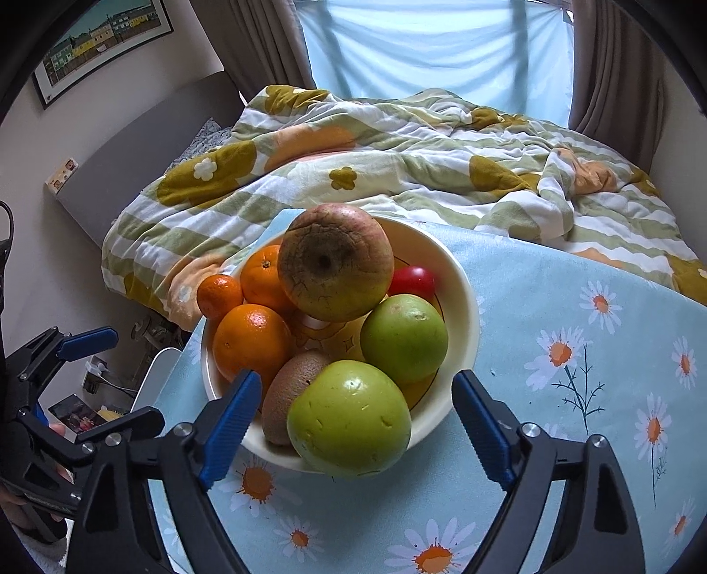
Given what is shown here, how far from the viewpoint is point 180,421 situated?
0.617ft

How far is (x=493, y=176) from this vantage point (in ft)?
1.650

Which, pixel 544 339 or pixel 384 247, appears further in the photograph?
pixel 544 339

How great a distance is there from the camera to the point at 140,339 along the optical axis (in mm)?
934

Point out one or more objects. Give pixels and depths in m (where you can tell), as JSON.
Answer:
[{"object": "kiwi", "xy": [290, 393]}, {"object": "bowl", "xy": [464, 305], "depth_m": 0.164}]

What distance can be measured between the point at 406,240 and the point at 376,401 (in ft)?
0.477

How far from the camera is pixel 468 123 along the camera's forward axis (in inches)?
28.98

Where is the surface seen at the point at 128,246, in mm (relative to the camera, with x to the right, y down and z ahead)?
(-707, -174, 621)

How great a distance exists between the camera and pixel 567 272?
0.194 meters

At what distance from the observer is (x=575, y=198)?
19.17 inches

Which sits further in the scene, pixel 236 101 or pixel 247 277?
pixel 236 101

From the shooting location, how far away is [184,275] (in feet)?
1.929

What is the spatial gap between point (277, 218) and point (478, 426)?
30.3 cm

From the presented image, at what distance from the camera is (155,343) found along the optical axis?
2.996 feet

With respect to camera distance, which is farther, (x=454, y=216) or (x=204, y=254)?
(x=204, y=254)

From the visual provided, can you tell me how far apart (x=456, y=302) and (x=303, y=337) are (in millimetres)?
115

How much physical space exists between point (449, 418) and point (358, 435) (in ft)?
0.303

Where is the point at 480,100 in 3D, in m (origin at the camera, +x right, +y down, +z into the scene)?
(0.611, -0.970, 0.933)
